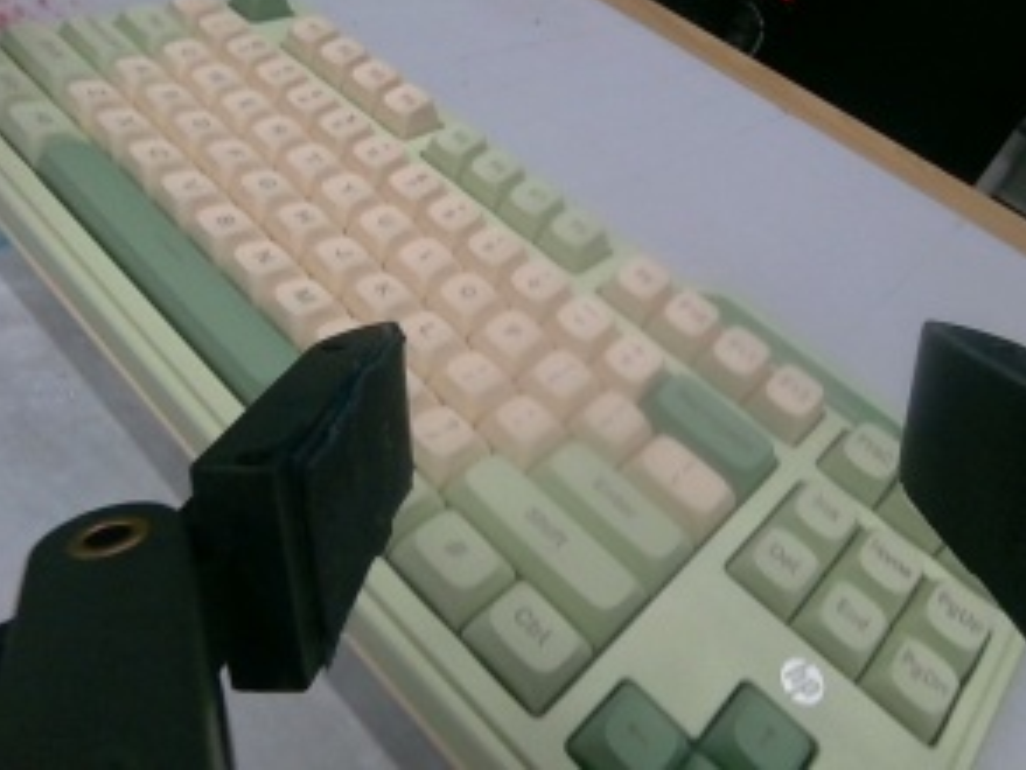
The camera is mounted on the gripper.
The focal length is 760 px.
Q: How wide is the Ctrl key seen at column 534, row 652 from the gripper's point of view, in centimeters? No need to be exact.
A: I'd say 2 cm.
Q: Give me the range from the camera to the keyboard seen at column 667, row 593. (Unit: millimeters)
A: Somewhere near 175 mm.
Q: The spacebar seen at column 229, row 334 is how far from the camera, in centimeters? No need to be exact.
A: Close to 19 cm.
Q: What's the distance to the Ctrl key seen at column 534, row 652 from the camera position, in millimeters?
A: I'd say 153 mm.
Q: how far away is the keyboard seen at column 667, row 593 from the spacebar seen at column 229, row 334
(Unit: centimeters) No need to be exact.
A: Estimated: 12 cm.
